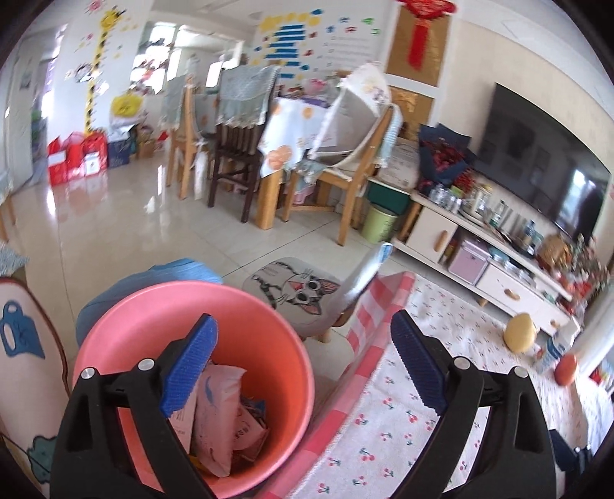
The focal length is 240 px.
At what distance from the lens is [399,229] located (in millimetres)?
1501

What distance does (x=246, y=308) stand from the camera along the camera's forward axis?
24.3 cm

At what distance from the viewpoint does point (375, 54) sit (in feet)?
4.234

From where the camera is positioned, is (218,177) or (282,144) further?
(218,177)

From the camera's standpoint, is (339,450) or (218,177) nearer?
(339,450)

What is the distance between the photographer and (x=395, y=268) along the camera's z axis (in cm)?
136.8

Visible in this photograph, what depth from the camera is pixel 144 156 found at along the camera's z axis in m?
2.291

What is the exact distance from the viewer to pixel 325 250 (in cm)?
138.1

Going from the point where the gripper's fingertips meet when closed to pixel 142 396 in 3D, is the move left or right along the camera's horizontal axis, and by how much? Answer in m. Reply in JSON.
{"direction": "left", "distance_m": 0.048}

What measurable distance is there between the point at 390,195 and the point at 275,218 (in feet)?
2.578

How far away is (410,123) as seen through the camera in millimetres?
1361

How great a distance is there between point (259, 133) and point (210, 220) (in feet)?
2.021

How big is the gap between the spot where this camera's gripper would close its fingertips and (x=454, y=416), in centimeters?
9.8

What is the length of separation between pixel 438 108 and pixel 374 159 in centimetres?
71.8

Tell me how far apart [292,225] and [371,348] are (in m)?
1.308

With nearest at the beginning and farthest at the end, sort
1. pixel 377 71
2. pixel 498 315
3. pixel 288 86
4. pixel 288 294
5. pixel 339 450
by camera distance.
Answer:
pixel 339 450
pixel 288 294
pixel 377 71
pixel 498 315
pixel 288 86

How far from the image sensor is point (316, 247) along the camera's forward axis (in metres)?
1.388

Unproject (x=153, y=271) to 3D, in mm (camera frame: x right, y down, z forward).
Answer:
(-209, 29, 280)

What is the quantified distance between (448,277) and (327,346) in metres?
1.066

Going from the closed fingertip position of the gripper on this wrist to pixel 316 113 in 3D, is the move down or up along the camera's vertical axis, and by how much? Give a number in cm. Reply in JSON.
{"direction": "up", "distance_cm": 75.7}

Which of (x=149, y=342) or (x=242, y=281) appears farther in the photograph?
(x=242, y=281)

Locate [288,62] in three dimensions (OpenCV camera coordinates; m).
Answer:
(-0.146, -1.792, 1.707)

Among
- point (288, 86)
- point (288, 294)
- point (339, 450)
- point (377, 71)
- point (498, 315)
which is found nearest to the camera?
point (339, 450)

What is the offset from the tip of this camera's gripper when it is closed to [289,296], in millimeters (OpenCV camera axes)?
(-37, 83, 476)

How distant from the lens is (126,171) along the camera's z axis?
1.870 meters

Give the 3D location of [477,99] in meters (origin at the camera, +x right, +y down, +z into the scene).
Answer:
(1.191, -1.037, 1.022)

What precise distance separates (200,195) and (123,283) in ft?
5.080
